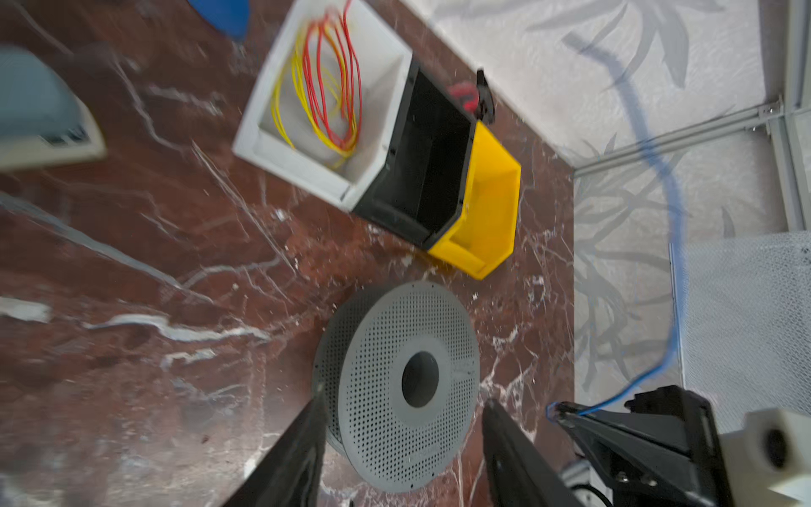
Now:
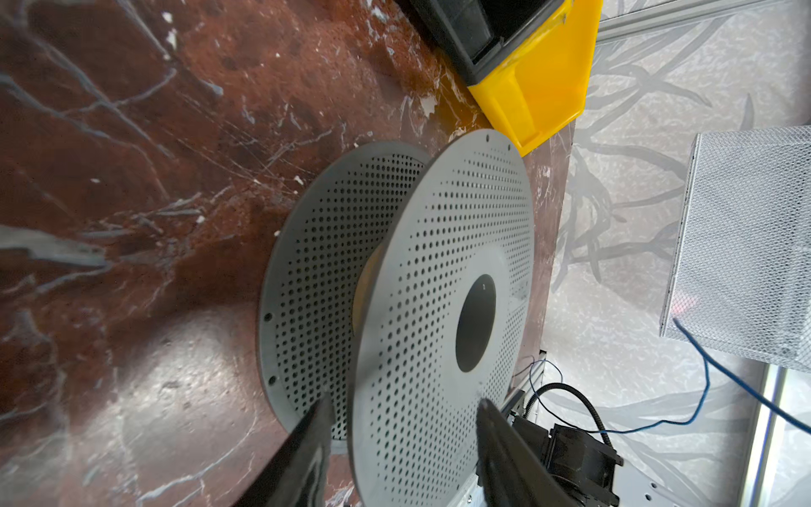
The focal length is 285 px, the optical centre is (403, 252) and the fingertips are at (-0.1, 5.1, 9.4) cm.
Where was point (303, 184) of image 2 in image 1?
[335, 308]
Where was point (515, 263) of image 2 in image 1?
[453, 346]
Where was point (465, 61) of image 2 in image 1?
[417, 243]
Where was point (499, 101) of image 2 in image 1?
[446, 255]
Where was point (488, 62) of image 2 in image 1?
[430, 241]
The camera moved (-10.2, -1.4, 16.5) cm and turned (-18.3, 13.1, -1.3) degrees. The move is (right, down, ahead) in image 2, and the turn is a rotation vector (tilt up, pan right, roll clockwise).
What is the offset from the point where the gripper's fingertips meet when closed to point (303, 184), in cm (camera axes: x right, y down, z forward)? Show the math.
In image 1: (335, 308)
Lens distortion: small
Without the rotation = (335, 308) rotated by (18.3, -13.1, 1.3) degrees = (261, 214)
Parallax in x = 261 - 303 = -42 px
Pixels from centre = 261 - 403 = -142 px
Depth = (focal length · move right - pixels from centre · move ahead) / parallax = (285 · (-10.2) - (-142) · 16.5) / (-42) = (-2907 - (-2343)) / (-42) = -564 / (-42) = 13.4 cm
Right of the camera ≈ -4.7 cm
Down from the camera ≈ -3.0 cm
From the fingertips = (right, down, depth) - fingertips = (-4.7, -3.0, 13.4) - (-0.1, 5.1, 9.4) = (-4.6, -8.1, 4.0) cm
Between the fingers? no
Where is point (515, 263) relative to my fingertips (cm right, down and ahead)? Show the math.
In image 1: (453, 346)
Lens distortion: small
Without the rotation = (453, 346) rotated by (18.3, -13.1, 1.3) degrees = (385, 251)
Parallax in x = 385 - 515 = -130 px
Pixels from centre = 385 - 403 = -18 px
Depth = (focal length · move right - pixels from centre · move ahead) / parallax = (285 · (-10.2) - (-18) · 16.5) / (-130) = (-2907 - (-297)) / (-130) = -2610 / (-130) = 20.1 cm
Right of the camera = (x - centre x) · depth / focal length = (515 - 403) · 20.1 / 285 = 7.9 cm
Down from the camera = (y - centre y) · depth / focal length = (263 - 252) · 20.1 / 285 = 0.8 cm
From the fingertips = (right, down, depth) - fingertips = (7.9, 0.8, 20.1) - (-0.1, 5.1, 9.4) = (8.0, -4.3, 10.7) cm
Between the fingers? no
